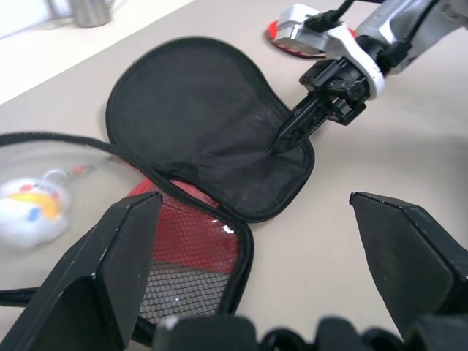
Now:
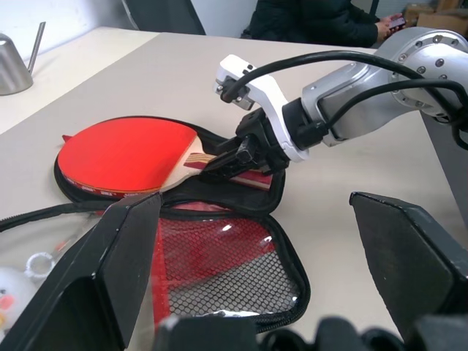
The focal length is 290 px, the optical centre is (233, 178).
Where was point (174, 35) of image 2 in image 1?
out of view
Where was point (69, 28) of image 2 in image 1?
out of view
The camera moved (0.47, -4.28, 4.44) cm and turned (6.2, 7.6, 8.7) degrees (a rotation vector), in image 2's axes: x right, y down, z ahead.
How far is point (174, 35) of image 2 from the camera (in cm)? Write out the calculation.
Match in image 1: out of view, so can't triangulate
Depth by eye: about 79.3 cm
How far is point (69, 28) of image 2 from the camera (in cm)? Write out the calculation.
Match in image 1: out of view, so can't triangulate
Depth by eye: about 78.4 cm
